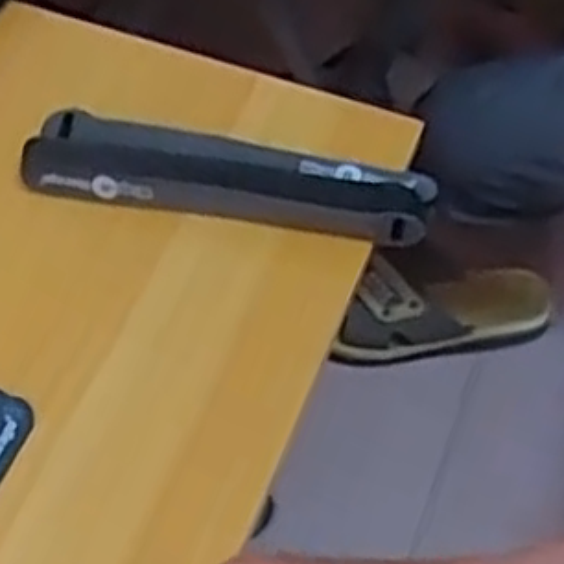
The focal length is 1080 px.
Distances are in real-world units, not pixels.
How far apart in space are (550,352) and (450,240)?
15.2cm

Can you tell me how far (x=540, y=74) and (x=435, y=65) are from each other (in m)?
0.52

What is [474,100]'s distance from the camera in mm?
843

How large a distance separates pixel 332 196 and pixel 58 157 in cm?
13.9

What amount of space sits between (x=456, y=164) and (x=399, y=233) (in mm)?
347

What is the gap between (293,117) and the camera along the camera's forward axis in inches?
24.52

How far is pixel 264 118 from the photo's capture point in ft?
2.06

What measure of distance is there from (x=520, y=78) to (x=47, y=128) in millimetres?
416

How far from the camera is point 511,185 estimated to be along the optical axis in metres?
0.89

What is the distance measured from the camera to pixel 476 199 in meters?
0.91

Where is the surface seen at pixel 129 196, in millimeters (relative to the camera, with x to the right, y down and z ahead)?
(-77, -42, 548)

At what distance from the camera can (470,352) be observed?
1097 millimetres

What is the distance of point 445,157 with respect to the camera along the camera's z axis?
0.87m

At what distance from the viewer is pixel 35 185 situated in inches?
21.62

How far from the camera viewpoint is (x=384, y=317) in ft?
3.56

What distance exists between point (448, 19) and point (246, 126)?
0.80 metres

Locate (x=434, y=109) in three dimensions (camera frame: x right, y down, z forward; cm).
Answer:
(11.4, -12.8, 84.5)

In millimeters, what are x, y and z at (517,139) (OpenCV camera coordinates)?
(178, -106, 854)
